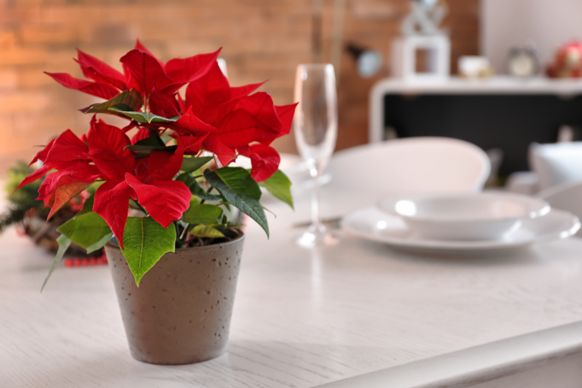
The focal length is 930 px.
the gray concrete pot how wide 127 millimetres.
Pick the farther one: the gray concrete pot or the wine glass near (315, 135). The wine glass.
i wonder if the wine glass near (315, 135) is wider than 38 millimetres Yes.
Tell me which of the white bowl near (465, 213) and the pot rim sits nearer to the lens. The pot rim.
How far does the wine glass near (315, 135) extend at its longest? 242 millimetres.
